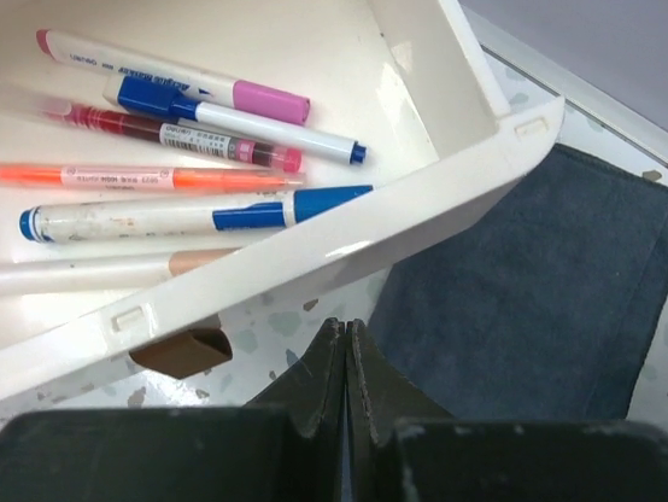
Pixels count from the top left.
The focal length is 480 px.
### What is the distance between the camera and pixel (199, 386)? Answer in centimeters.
35 cm

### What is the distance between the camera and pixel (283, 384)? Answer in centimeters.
9 cm

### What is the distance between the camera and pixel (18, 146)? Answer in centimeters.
21 cm

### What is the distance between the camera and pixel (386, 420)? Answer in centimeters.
7 cm

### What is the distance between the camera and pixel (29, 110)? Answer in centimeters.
21 cm

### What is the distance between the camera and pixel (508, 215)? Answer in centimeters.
34 cm

